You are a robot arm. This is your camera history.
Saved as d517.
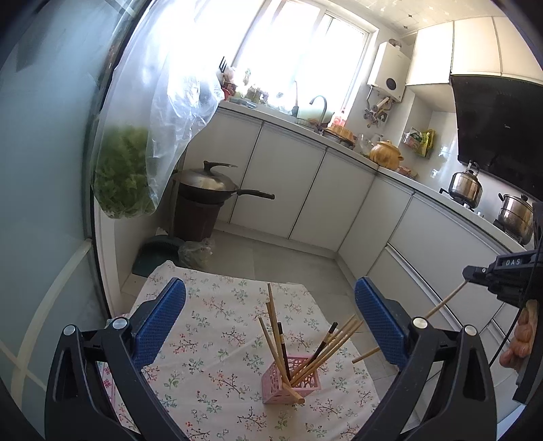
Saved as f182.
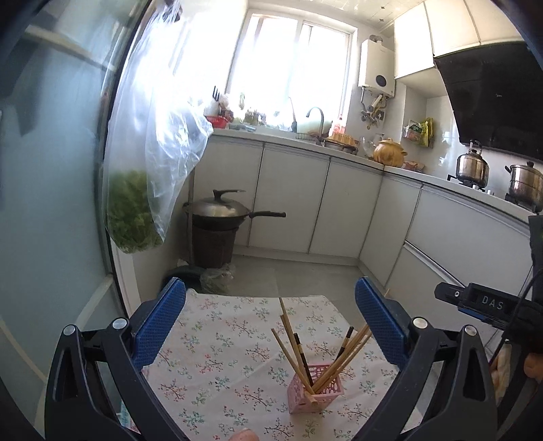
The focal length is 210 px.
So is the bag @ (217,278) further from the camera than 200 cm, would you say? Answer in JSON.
{"value": false}
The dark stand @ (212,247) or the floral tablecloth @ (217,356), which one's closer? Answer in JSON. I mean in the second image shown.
{"value": "floral tablecloth"}
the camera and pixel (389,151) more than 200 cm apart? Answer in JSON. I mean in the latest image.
{"value": false}
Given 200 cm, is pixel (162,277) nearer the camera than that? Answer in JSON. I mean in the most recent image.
{"value": true}
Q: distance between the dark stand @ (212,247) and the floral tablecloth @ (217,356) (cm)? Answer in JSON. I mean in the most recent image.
{"value_cm": 67.1}
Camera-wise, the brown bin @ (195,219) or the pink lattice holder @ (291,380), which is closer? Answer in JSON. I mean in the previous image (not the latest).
{"value": "pink lattice holder"}
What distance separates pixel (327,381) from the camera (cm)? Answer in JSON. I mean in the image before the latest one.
{"value_cm": 37.1}
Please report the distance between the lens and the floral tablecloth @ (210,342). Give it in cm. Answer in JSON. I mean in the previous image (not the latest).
{"value_cm": 38.3}
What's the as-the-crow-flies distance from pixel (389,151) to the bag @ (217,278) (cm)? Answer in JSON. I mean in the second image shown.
{"value_cm": 124.3}
